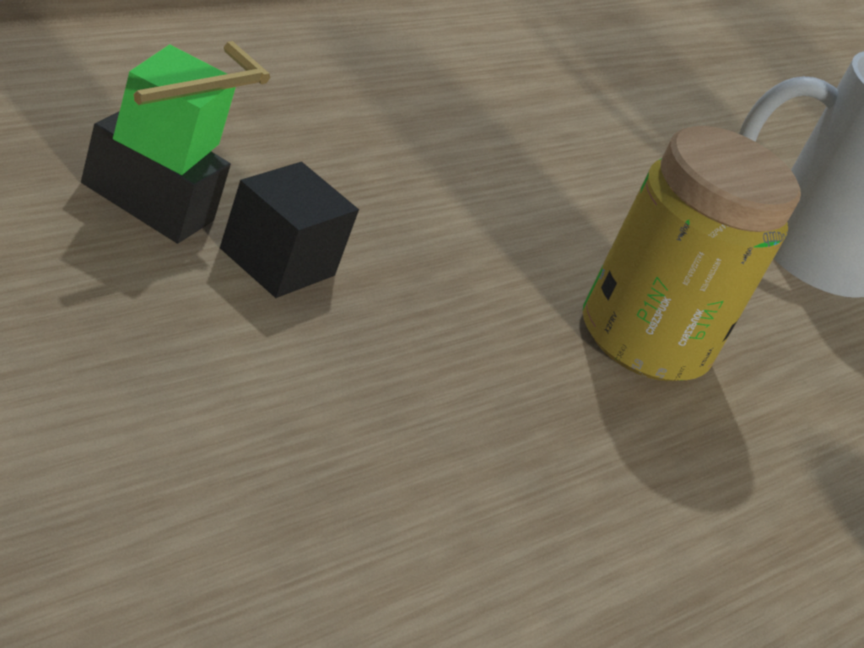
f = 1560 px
Looking at the jar, how wide is it?
A. 14.1 centimeters
B. 3.1 centimeters
C. 6.6 centimeters
Answer: C
How far does the jar extend at its longest?
A. 35.9 centimeters
B. 62.7 centimeters
C. 11.8 centimeters
D. 20.6 centimeters
Answer: C
